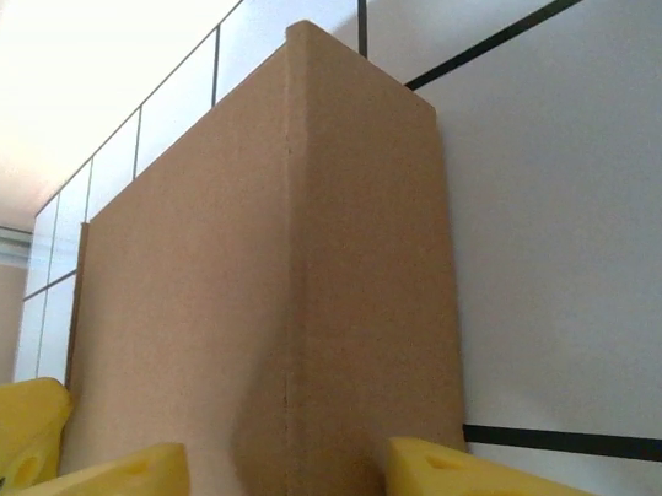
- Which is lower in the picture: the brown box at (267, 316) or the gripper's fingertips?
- the gripper's fingertips
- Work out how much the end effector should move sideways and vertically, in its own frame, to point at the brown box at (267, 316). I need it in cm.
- left by 0.3 cm and up by 2.4 cm
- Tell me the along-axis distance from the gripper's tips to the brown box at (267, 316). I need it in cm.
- approximately 1.6 cm
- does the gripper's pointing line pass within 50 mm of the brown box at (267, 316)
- yes
